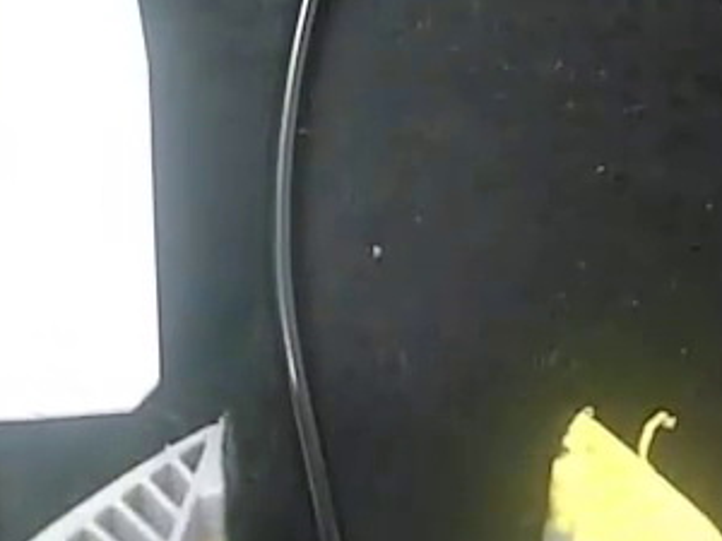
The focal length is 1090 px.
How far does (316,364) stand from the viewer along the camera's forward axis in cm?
14.6

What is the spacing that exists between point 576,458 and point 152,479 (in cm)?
4.8

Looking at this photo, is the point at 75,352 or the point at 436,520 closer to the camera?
the point at 75,352

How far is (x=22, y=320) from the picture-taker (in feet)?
0.375

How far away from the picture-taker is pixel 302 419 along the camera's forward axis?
14.3 centimetres

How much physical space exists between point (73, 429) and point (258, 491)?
2.5cm

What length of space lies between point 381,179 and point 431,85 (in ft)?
0.050

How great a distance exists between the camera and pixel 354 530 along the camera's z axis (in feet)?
0.471

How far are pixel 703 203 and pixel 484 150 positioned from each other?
0.108ft

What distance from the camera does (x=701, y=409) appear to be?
154 mm

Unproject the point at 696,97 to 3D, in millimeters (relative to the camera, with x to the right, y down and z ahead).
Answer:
(48, -25, 160)

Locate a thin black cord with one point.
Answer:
(287, 224)

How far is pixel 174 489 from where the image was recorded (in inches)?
4.69

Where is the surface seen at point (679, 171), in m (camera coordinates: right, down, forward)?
(0.046, -0.014, 0.158)

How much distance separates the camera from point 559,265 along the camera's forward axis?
0.153 meters

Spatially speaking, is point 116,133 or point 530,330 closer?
point 116,133

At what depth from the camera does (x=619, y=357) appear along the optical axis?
0.153 meters

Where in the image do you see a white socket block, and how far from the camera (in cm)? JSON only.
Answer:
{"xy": [42, 176], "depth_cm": 11.7}
